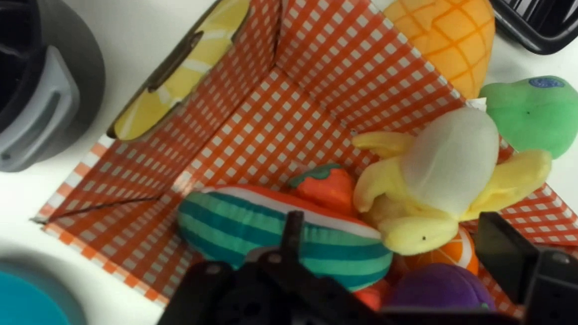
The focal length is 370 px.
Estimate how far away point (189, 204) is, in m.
0.211
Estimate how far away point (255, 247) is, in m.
0.185
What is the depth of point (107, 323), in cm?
24.7
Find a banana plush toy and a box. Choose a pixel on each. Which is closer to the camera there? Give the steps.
Banana plush toy: pixel (436, 182), depth ≈ 19.2 cm
Box: pixel (321, 77), depth ≈ 24.6 cm
Compare the depths: 19.2 < 24.6
Closer to the camera: banana plush toy
